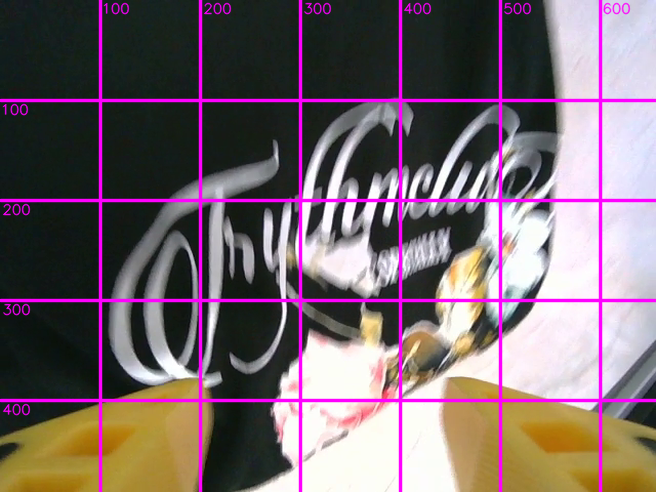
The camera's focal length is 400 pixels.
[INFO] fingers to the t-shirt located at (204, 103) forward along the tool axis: 77mm
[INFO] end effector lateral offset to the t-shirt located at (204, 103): left by 41mm
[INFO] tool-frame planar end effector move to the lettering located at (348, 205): right by 10mm / up by 16mm
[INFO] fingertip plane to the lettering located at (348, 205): 87mm
